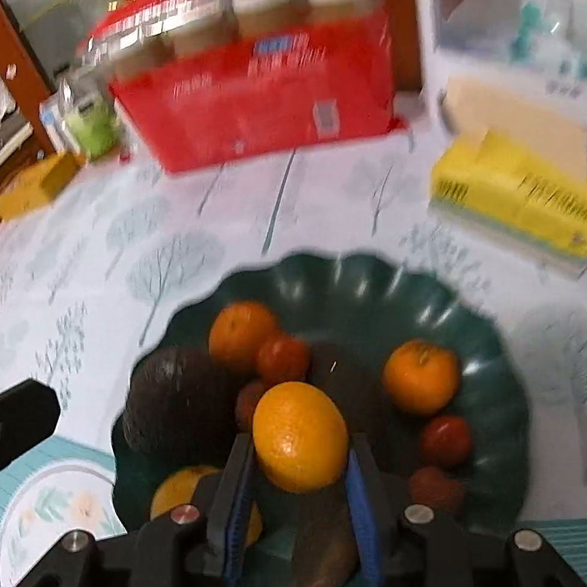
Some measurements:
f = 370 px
The orange: how wide?
1.1 inches
the depth at the avocado?
6.9 inches
How far into the scene is the dark green plate, counting from the camera?
7.3 inches
